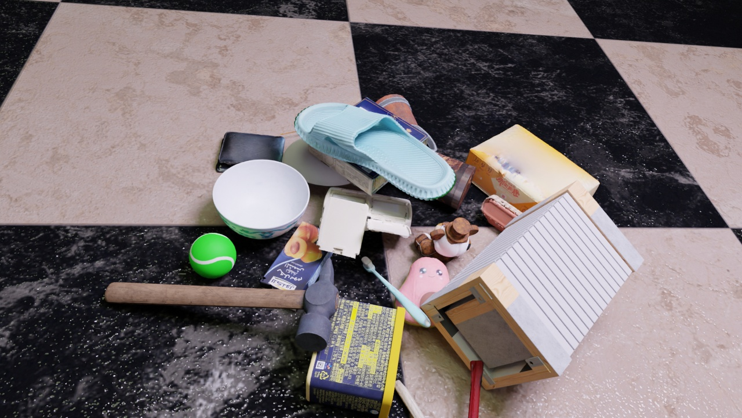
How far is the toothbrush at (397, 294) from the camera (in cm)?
75.5
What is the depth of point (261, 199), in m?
0.794
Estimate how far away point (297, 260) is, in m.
0.769
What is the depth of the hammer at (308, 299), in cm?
70.3
